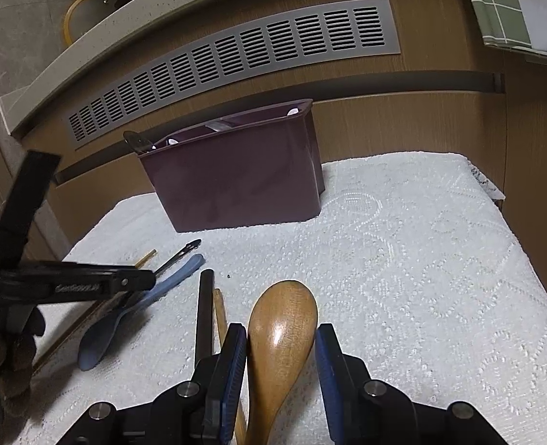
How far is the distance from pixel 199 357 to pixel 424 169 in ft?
1.030

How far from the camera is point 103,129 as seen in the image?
0.465 meters

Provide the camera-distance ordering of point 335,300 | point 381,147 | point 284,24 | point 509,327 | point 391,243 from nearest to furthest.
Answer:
1. point 509,327
2. point 335,300
3. point 391,243
4. point 284,24
5. point 381,147

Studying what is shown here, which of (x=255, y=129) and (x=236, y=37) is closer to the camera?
(x=255, y=129)

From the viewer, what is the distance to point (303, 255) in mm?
249

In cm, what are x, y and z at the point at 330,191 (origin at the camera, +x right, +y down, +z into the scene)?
(6.5, -3.6, 33.6)

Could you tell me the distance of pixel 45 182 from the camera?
153 mm

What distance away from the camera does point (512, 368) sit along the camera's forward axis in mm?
108

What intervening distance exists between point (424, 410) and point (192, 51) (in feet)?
1.500

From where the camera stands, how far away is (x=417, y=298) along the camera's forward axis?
17.5 cm

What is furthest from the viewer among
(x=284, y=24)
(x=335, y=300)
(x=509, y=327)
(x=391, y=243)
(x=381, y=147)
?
(x=381, y=147)

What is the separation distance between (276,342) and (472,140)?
0.398 meters

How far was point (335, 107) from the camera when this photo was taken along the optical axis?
1.232 ft

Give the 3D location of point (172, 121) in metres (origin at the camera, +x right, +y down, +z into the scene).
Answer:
(-0.160, -0.164, 0.436)

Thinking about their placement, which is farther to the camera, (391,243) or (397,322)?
(391,243)

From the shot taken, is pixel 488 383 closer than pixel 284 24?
Yes

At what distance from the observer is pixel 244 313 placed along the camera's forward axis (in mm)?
207

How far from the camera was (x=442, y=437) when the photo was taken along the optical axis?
0.177 feet

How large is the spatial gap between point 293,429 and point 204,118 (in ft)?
1.364

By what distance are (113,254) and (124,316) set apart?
0.144m

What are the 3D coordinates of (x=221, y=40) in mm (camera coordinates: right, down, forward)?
(-72, -254, 354)

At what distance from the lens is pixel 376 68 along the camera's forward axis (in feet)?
1.088

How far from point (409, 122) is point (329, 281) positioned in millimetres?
272
